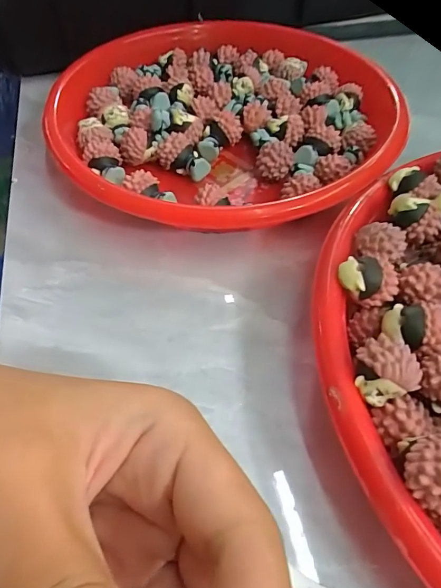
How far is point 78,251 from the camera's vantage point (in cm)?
20.4

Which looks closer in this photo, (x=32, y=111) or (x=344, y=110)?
(x=344, y=110)

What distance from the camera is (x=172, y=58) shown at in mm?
277

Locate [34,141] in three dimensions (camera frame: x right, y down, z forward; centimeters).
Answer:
(-11.7, -9.6, 26.4)

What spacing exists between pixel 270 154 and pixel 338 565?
7.02 inches

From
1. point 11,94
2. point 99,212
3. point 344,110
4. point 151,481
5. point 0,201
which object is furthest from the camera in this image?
point 0,201

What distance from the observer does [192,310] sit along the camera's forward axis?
0.183 m

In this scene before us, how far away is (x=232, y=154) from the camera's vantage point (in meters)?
0.246

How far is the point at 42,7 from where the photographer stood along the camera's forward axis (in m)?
0.291

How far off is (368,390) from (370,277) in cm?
4.2

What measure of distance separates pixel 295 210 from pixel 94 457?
0.426 feet

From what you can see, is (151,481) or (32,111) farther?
(32,111)

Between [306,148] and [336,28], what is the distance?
220 mm

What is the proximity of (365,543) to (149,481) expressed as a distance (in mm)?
78

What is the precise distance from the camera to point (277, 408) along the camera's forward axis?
156 millimetres

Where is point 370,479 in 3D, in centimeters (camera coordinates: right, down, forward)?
(4.1, 5.1, 11.6)

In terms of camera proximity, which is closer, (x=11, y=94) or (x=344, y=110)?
(x=344, y=110)

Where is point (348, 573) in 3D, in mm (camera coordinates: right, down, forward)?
(39, 84, 126)

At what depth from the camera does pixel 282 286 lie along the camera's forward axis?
0.624 ft

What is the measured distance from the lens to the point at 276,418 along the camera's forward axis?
15.4 cm

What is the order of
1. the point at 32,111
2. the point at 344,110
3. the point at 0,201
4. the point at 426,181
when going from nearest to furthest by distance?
the point at 426,181
the point at 344,110
the point at 32,111
the point at 0,201

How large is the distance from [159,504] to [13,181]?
0.672 feet

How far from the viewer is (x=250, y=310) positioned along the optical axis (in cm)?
18.3
